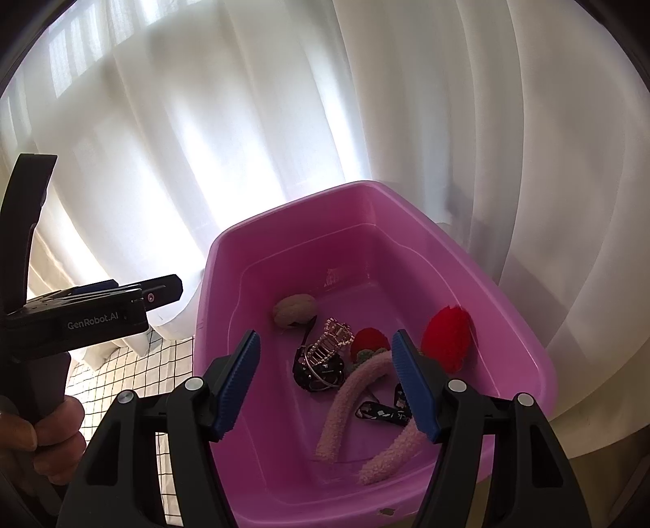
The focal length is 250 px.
Could you tell me whether the beige pompom would fit into a gap 60 millimeters wide? (yes/no) Yes
Estimate the actual length of the beige pompom. Roughly is fine. 67 millimeters
Which is farther from the spot the photo was taken from, the fuzzy pink headband or the pink plastic tub? The fuzzy pink headband
